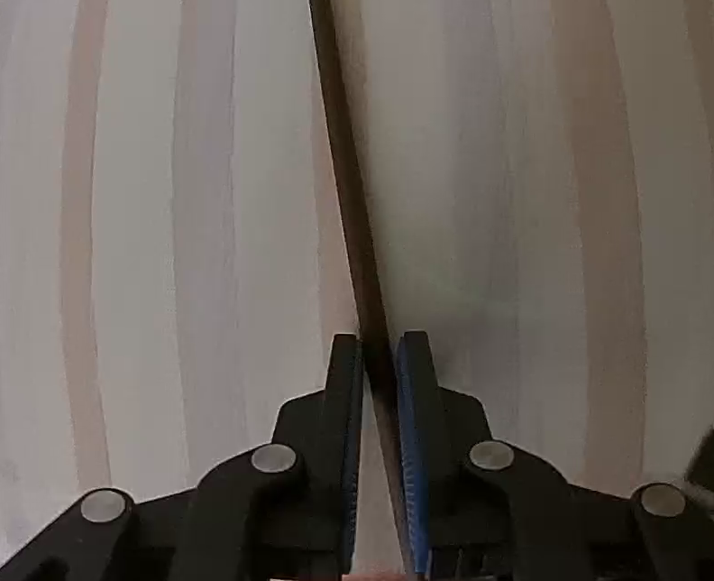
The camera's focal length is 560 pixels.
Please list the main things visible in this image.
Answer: The image shows a black two-jawed gripper, a long thin dark brown strip, and a pale striped surface.
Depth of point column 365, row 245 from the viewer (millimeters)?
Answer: 108 mm
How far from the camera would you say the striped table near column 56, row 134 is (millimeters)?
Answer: 121 mm
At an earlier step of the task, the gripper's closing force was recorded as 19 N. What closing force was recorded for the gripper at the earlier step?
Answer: The recorded closing force was 19 N.
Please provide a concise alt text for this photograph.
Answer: Gripper jaws around a thin dark strip above a striped surface
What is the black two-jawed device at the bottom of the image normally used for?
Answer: Gripping and holding objects
